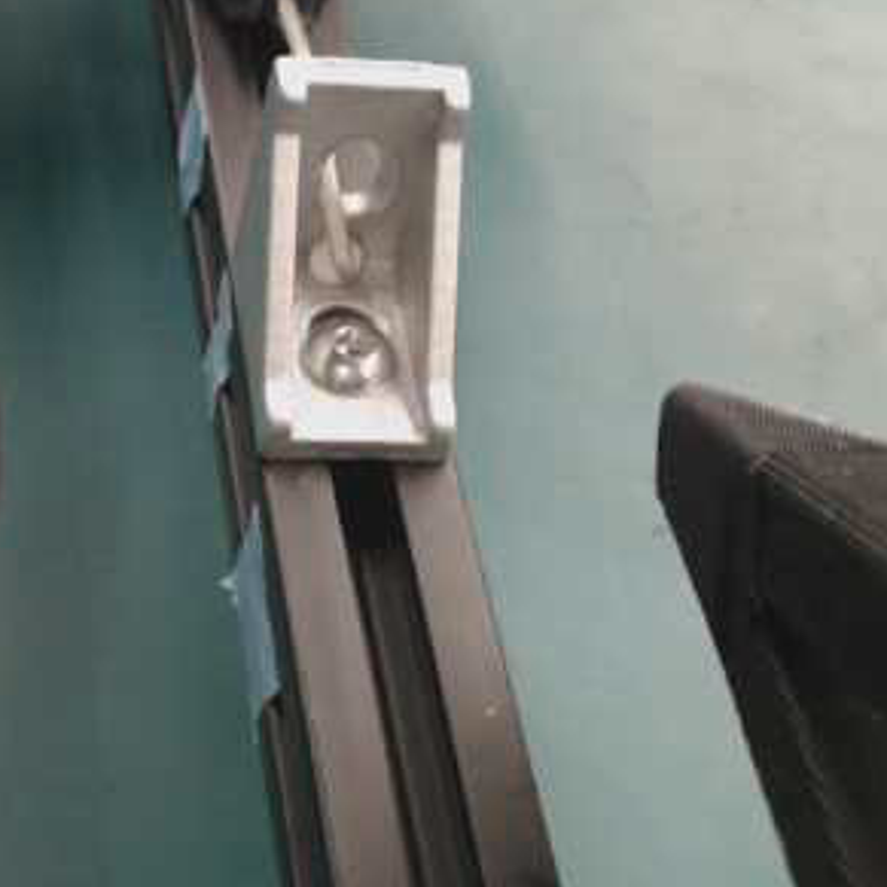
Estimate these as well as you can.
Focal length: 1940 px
Question: How much jaw opening does the fitting require (inches)? Leave out the unit.
Answer: 0.9

Question: Tell me the actual length of the fitting. Answer in inches. Leave out the unit.
Answer: 1.5

Question: how far away is the fitting from the camera in this shot
Answer in inches. Leave out the unit.
Answer: 7.7

